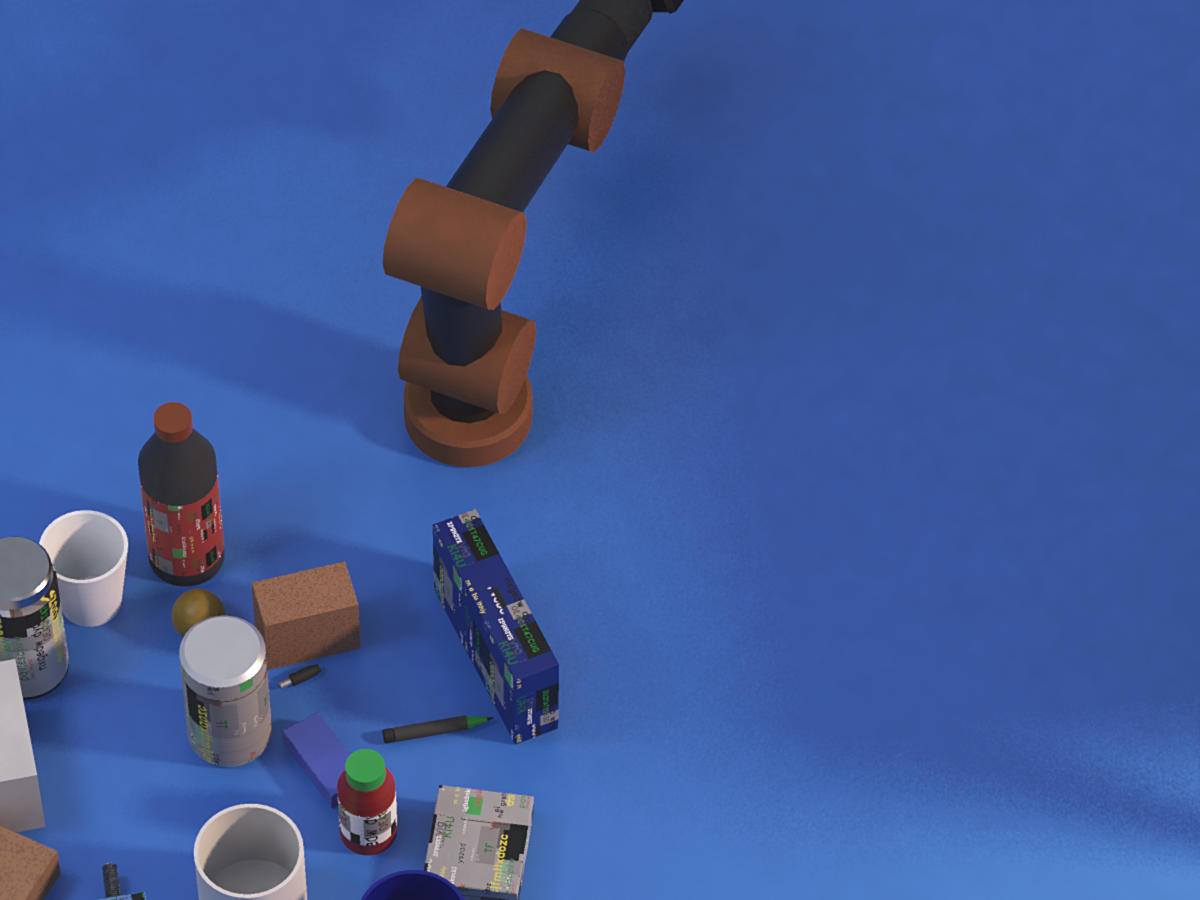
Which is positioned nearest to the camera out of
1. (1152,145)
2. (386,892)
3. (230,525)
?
(386,892)

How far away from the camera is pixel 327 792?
3.51m

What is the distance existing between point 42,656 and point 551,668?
40.0 centimetres

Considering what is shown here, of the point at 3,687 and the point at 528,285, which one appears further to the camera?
the point at 528,285

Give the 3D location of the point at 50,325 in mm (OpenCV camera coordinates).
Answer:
(-462, -105, 3794)

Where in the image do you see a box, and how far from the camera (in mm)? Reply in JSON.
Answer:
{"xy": [480, 841], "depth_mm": 3472}

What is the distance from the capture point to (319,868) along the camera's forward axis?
137.28 inches

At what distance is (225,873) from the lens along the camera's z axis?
347.8 centimetres

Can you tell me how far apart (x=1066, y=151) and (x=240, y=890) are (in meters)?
1.01

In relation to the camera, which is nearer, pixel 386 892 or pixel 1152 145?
pixel 386 892

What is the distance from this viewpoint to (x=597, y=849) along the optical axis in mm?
3501

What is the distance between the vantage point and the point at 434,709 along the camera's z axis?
140.73 inches

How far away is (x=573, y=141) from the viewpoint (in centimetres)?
372.4

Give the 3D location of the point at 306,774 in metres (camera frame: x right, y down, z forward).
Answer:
(-0.230, 0.254, 3.535)

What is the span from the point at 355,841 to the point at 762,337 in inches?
23.74

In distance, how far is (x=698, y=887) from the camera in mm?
3482

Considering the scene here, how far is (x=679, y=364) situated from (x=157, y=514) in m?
0.48

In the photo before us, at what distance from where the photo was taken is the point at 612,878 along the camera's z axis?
11.437 feet
